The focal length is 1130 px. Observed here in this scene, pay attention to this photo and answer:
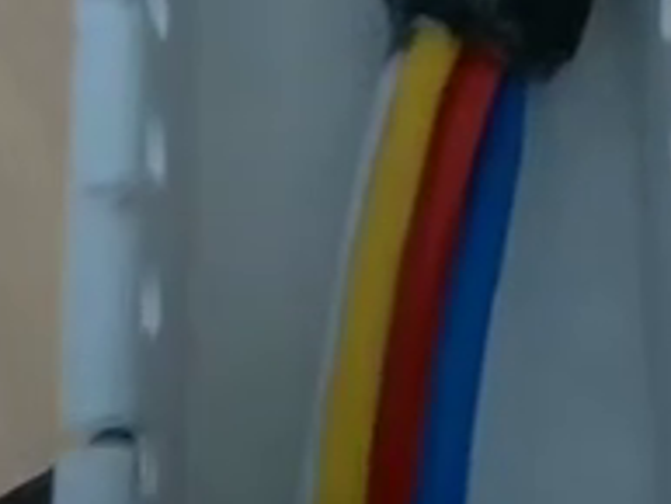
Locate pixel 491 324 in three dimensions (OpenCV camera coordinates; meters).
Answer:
(0.016, 0.007, 0.113)

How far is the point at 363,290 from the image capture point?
10.3 centimetres

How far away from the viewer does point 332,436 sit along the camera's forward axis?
0.330 feet

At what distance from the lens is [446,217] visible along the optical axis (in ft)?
0.34

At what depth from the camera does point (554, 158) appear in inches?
4.59

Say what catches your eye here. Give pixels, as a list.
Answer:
- slotted white tray [123, 286]
- cables [415, 394]

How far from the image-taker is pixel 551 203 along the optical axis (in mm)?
116

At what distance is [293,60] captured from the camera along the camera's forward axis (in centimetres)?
12.1

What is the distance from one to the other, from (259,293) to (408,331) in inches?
0.76

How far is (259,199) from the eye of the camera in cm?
11.7

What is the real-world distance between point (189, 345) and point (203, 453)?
1.1cm

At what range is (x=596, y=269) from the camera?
4.50 inches

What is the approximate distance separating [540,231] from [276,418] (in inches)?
1.30

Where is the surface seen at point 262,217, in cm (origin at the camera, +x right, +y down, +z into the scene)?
(-0.7, -0.3, 11.6)
